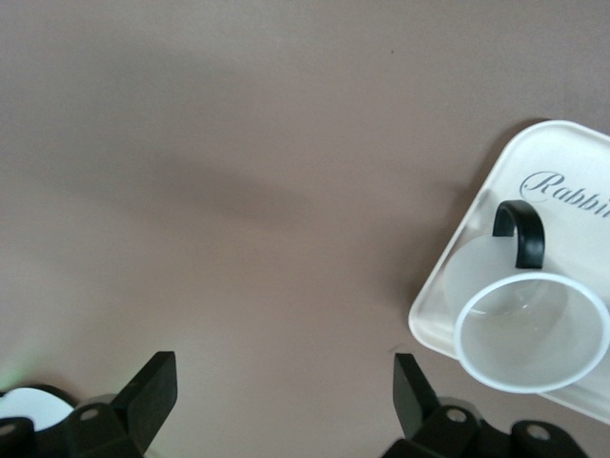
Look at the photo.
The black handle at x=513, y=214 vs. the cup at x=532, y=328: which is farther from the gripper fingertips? The cup
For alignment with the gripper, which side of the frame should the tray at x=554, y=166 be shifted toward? Left
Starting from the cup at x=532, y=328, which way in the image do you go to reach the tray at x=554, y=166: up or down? Up
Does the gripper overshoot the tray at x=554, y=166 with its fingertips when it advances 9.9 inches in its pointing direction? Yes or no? Yes
